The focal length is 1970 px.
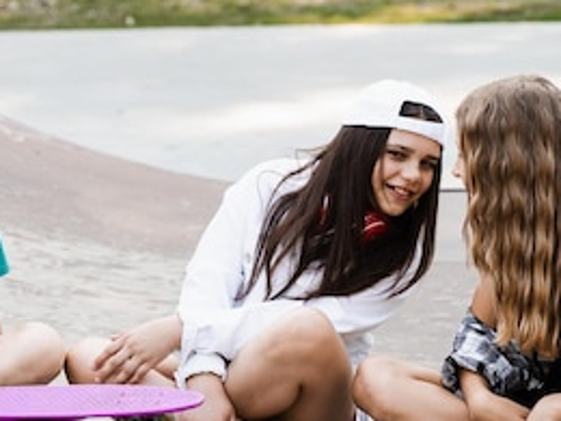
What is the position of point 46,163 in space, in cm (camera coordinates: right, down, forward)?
(-83, -17, 699)

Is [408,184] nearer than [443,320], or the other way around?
[408,184]

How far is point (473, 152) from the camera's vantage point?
382 centimetres

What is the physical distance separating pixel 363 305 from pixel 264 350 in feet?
0.99

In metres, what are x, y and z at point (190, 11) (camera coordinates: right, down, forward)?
(-0.54, -1.21, 12.00)

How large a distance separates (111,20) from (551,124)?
8.16 metres

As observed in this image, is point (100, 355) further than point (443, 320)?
No

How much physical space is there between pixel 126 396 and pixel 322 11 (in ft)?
27.6

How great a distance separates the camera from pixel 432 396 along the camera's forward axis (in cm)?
396

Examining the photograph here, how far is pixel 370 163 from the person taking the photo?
13.1ft

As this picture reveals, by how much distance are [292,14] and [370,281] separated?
7.79 metres

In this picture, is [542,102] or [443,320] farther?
[443,320]

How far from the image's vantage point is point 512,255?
12.4 ft

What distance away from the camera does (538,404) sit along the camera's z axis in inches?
151

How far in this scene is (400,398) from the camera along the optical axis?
155 inches

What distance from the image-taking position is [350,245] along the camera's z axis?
13.3ft

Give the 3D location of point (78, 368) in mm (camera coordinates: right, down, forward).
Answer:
(-428, 335, 4163)

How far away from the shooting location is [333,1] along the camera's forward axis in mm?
12214

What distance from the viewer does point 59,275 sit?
19.0ft

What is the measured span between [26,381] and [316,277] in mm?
639

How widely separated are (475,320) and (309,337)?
34 cm
